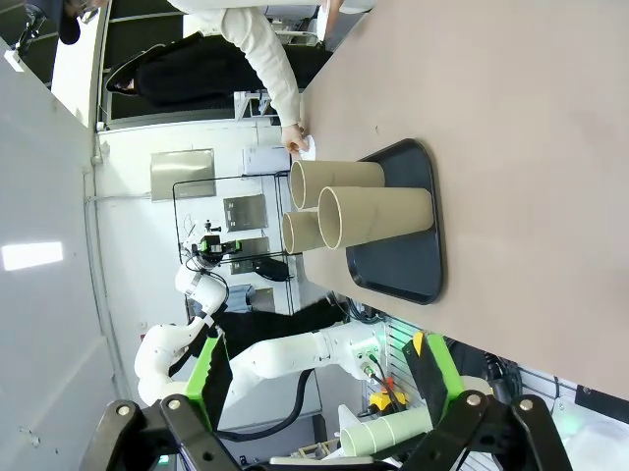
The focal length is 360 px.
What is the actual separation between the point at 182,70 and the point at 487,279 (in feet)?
7.605

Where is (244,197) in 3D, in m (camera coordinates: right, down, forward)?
(-0.903, -0.620, 4.314)

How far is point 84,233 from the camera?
3.411m

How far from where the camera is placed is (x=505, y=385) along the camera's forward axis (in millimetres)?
522

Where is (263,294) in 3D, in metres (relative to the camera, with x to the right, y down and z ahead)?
(-0.671, 0.589, 4.415)

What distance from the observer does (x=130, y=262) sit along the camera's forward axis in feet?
12.796

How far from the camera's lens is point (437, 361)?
4.63 inches

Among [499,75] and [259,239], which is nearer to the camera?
[499,75]

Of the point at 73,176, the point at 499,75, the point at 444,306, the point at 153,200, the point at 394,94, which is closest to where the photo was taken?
the point at 499,75

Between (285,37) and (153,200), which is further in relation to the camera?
(153,200)

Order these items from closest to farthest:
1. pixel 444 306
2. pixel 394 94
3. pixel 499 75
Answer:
pixel 499 75, pixel 444 306, pixel 394 94

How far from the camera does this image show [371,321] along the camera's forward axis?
1.025m

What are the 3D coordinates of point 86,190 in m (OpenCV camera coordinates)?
(-2.690, -0.667, 3.530)

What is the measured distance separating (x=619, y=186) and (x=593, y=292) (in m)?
0.106

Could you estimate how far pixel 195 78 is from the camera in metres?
2.108

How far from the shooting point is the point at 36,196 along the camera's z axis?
238.0 cm

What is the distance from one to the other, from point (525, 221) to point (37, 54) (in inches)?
210.21

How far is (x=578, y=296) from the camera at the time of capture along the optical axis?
0.290 m

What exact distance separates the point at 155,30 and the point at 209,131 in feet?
6.020

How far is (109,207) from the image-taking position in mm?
3819

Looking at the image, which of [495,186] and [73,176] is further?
[73,176]

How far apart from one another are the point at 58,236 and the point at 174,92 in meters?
1.874

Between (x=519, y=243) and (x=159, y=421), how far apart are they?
1.285 ft
